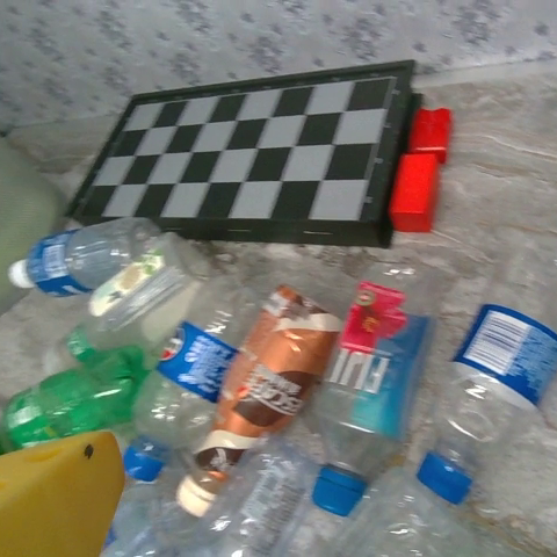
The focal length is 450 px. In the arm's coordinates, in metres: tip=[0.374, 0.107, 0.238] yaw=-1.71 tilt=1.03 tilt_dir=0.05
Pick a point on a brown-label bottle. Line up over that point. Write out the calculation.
Brown-label bottle: at (268, 389)
Going straight down, the gripper lands at: (449, 515)
Error right in the picture ≈ -0.105 m
Error up in the picture ≈ 0.078 m
Picture right, in the arm's axes = (cos(yaw), sin(yaw)) = (cos(-1.71), sin(-1.71)) = (-0.139, -0.990)
Picture up, in the arm's axes = (-sin(yaw), cos(yaw)) = (0.990, -0.139)
Move = error right × picture right + error up × picture up = -0.105 × (-0.139, -0.990) + 0.078 × (0.990, -0.139) = (0.092, 0.093) m
New position = tip + move = (0.374, 0.107) + (0.092, 0.093) = (0.466, 0.200) m
Length of the move = √(0.092² + 0.093²) = 0.131 m
Lined up before moving (within 0.02 m)? 0.131 ≥ 0.02, so no
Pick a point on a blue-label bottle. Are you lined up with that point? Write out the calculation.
Blue-label bottle: at (494, 371)
Going straight down, the gripper lands at: (449, 515)
Error right in the picture ≈ 0.037 m
Error up in the picture ≈ 0.070 m
Picture right, in the arm's axes = (cos(yaw), sin(yaw)) = (cos(-1.71), sin(-1.71)) = (-0.139, -0.990)
Picture up, in the arm's axes = (-sin(yaw), cos(yaw)) = (0.990, -0.139)
Move = error right × picture right + error up × picture up = 0.037 × (-0.139, -0.990) + 0.070 × (0.990, -0.139) = (0.064, -0.046) m
New position = tip + move = (0.374, 0.107) + (0.064, -0.046) = (0.438, 0.061) m
Length of the move = √(0.064² + (-0.046)²) = 0.079 m
Lined up (within 0.02 m)? 0.079 ≥ 0.02, so no
